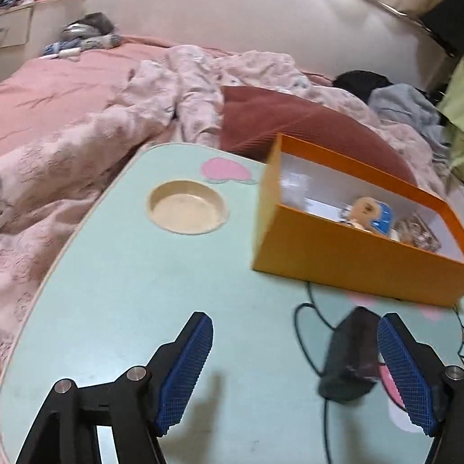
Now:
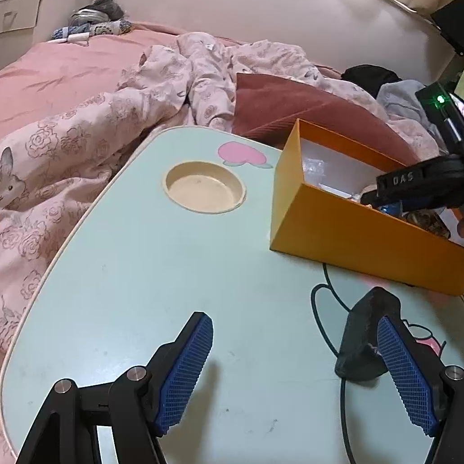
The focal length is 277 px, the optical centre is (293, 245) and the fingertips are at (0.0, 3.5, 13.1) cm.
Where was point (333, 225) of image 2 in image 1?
[315, 244]
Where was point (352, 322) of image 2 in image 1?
[336, 341]
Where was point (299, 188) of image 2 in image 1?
[274, 210]
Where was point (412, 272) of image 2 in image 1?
[400, 285]
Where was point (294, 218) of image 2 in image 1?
[275, 238]
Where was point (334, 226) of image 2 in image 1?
[316, 245]
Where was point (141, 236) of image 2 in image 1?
[125, 259]
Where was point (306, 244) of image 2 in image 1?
[289, 263]
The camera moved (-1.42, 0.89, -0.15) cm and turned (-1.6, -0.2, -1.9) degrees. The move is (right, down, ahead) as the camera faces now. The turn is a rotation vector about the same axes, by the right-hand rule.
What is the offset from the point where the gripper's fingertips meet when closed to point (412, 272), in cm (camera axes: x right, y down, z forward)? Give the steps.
In image 1: (400, 285)
Lens distortion: too large to triangulate
Depth by eye ≈ 24.5 cm
Right of the camera ≈ 11.3 cm
Down from the camera ≈ 2.6 cm
Offset = (right, down, depth) - fingertips = (11.3, 2.6, 24.5) - (0.0, 3.5, 13.1) = (11.3, -0.9, 11.4) cm
Between the fingers? no
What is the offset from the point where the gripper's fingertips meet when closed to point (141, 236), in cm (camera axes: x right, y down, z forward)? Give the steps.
In image 1: (125, 259)
Lens distortion: too large to triangulate
Depth by eye ≈ 17.9 cm
Right of the camera ≈ -10.9 cm
Down from the camera ≈ -0.7 cm
Offset = (right, down, depth) - fingertips = (-10.9, -0.7, 17.9) - (0.0, 3.5, 13.1) = (-10.9, -4.2, 4.8) cm
Between the fingers? no
